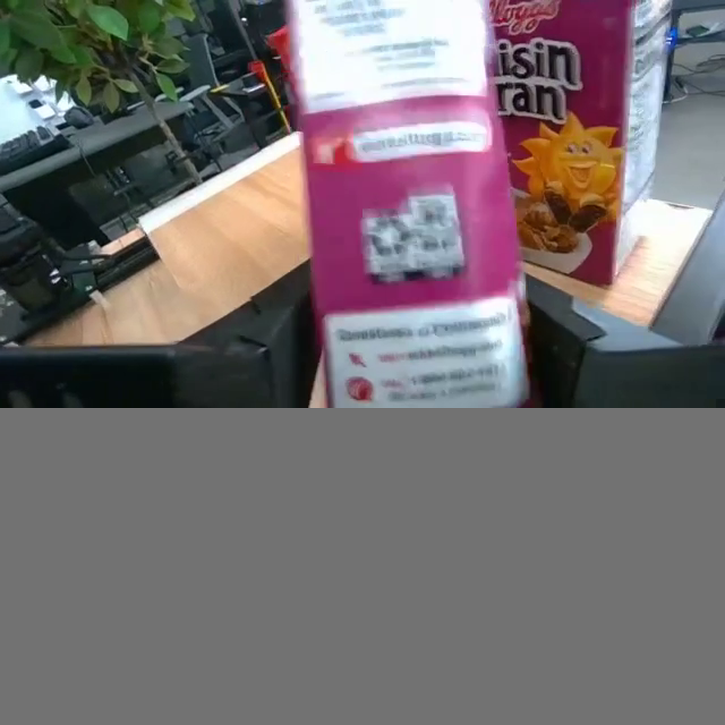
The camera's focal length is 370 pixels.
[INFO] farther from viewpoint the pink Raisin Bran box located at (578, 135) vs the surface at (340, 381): the pink Raisin Bran box located at (578, 135)
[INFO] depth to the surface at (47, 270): 52 cm
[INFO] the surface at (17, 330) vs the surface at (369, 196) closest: the surface at (369, 196)
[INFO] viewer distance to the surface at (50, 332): 50 cm
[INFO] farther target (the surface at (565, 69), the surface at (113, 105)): the surface at (113, 105)
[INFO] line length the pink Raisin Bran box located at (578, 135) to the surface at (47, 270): 67 cm
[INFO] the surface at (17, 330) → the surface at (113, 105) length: 33 cm
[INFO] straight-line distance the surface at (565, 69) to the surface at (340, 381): 11 cm
